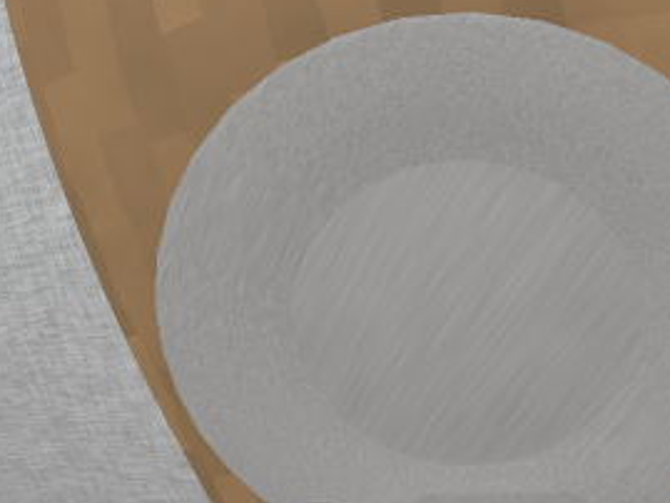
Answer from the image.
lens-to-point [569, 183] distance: 19.1 cm.
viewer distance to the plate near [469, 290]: 21.3 cm.
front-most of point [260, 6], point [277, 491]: Point [260, 6].
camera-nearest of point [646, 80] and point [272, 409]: Point [646, 80].
